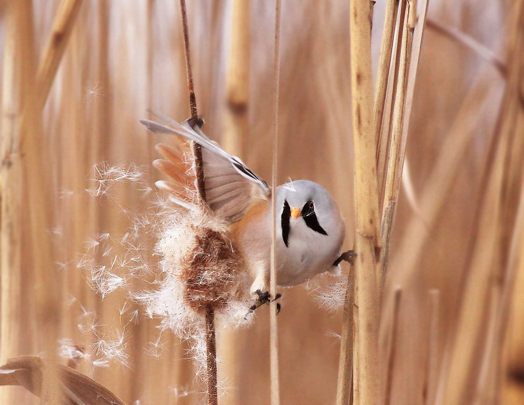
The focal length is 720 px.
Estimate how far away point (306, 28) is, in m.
0.40
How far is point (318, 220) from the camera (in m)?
0.28
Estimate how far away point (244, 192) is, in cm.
28.8
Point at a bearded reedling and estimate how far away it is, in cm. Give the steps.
Pixel: (253, 211)
Opposite edges: (142, 122), (338, 270)
Span in the image = √((338 - 142)² + (270 - 122)²) = 246 px
True span ≈ 9.6 cm
Distance from the camera = focal length × true span / span in the image = 720 × 9.6 / 246 = 28.1 cm
